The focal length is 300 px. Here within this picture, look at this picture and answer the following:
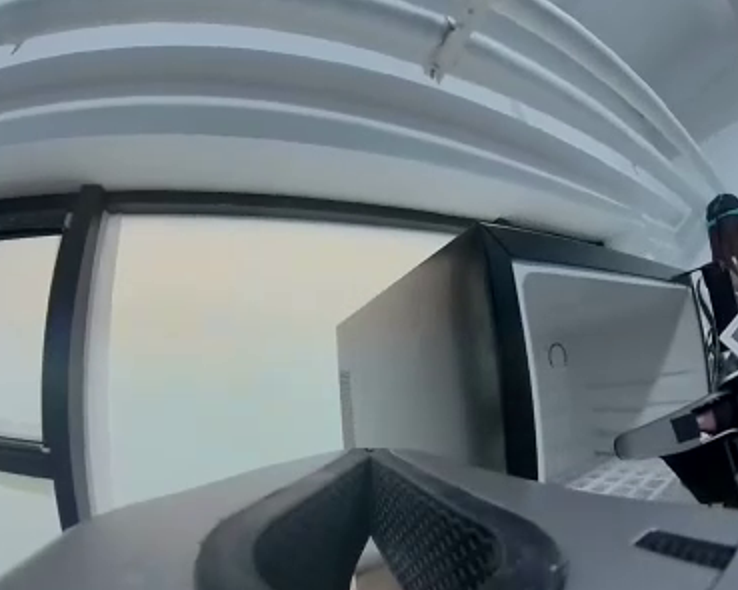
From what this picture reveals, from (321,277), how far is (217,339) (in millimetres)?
405

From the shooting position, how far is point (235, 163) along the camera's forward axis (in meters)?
0.839

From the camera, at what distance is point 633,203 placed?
4.842 ft

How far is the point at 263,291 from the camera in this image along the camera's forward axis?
96.8 centimetres

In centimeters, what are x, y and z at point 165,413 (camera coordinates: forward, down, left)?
(76.6, 35.5, 61.3)

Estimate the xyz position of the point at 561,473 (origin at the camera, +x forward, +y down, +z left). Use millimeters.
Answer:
(387, 277, -303)

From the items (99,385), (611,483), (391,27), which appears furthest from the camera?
(99,385)

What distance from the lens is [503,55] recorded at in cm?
73.4

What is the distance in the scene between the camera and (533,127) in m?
1.052

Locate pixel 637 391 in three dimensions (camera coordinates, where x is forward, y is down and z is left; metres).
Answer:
(0.355, 0.140, -0.401)

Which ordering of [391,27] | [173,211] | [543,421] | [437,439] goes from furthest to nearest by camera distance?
[173,211]
[391,27]
[543,421]
[437,439]

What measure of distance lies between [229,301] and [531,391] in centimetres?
94.5

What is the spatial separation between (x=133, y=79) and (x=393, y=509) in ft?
3.840

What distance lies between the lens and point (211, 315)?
2.928 feet

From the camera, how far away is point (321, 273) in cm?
105.1

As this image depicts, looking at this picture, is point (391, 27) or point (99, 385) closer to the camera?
point (391, 27)

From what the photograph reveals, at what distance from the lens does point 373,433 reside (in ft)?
1.028

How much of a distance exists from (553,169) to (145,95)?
1.604 m

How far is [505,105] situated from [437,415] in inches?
47.62

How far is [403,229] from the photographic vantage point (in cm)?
121.3

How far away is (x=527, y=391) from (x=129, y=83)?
1188mm

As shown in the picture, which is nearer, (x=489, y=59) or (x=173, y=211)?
(x=489, y=59)
